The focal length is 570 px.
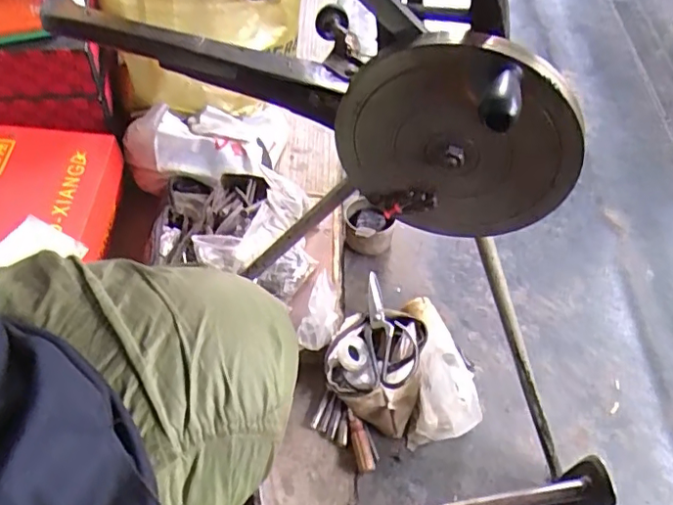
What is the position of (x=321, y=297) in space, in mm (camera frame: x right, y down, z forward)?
(-18, 54, 684)

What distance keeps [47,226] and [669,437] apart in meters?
0.847

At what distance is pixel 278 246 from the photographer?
56.4cm

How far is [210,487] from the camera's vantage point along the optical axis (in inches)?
12.75

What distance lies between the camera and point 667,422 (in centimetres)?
77.1

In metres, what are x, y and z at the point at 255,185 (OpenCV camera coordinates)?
(-0.115, -0.095, 0.806)

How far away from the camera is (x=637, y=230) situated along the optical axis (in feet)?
3.515

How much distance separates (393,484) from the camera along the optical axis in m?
0.699

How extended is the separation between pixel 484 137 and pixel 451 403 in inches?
15.85

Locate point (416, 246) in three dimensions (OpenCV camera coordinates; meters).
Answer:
(0.129, -0.010, 0.920)

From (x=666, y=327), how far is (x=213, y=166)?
727 millimetres

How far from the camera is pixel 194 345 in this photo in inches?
12.52

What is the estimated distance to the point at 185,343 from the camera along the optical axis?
1.042 ft

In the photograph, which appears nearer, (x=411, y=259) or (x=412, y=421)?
(x=412, y=421)

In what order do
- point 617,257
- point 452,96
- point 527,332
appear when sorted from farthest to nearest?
point 617,257, point 527,332, point 452,96

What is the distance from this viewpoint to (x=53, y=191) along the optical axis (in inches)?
28.78

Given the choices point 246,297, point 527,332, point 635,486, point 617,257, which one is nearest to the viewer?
point 246,297

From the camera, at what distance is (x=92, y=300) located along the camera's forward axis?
332 millimetres

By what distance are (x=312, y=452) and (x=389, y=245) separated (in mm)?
364

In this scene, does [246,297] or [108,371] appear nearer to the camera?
[108,371]

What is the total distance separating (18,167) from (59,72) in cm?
13.4

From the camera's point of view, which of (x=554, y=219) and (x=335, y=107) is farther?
(x=554, y=219)

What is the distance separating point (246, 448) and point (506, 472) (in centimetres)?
49.4
